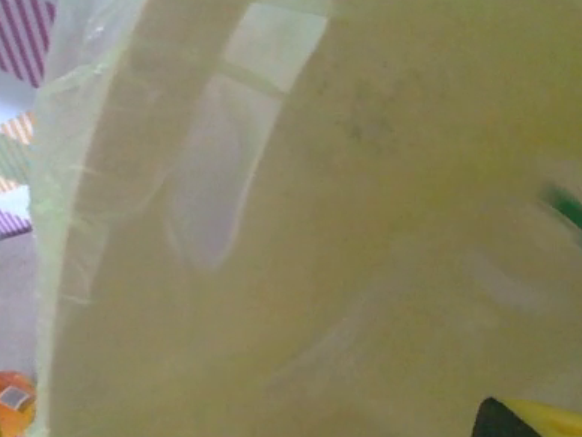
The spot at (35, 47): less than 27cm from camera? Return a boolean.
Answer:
false
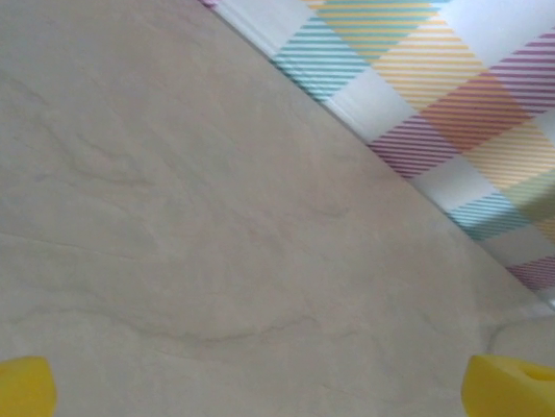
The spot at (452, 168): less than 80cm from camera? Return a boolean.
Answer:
true
